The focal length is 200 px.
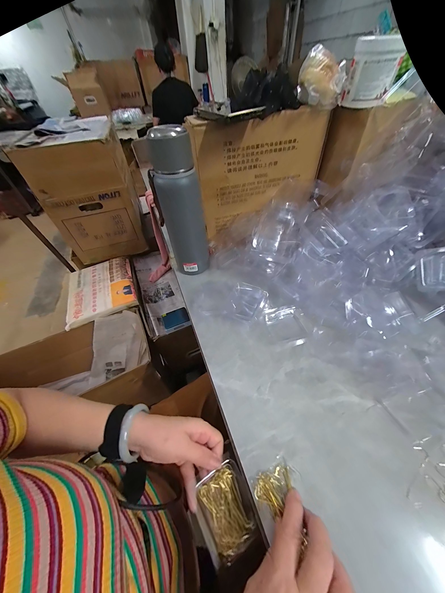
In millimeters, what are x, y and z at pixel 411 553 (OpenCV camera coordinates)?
(190, 258, 202)

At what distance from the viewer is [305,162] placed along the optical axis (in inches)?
17.92

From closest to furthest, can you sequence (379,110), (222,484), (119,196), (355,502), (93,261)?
(355,502)
(222,484)
(379,110)
(119,196)
(93,261)

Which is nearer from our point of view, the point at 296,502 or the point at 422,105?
the point at 296,502

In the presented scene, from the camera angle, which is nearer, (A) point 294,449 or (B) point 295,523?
(B) point 295,523

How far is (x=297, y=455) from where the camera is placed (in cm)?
25.9

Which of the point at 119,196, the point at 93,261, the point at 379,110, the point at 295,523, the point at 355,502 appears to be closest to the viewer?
the point at 295,523

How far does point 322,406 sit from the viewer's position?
29.4 cm

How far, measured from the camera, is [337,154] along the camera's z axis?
432 mm

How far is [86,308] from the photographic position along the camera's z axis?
816 mm

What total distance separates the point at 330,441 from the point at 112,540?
0.851 ft

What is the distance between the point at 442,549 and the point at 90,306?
1.011 meters

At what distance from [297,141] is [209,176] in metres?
0.197

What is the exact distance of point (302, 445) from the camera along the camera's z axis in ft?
0.872

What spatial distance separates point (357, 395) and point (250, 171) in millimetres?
467

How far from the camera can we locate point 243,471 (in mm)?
252

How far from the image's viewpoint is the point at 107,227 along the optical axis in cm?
94.6

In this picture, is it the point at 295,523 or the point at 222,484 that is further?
the point at 222,484

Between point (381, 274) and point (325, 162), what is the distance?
28.3 centimetres

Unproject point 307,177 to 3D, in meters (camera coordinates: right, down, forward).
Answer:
(0.199, -0.280, 0.474)

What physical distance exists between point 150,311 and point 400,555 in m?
0.876

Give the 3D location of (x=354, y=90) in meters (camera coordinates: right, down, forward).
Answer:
(0.232, -0.361, 0.352)

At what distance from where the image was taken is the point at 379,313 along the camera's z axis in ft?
1.159
